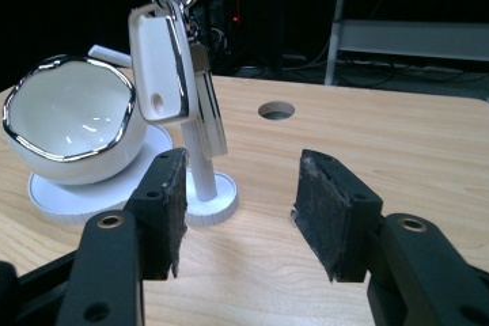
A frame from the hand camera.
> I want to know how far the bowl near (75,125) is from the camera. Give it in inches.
Approximately 13.4 in.
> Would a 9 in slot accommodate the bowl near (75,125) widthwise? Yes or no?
Yes.
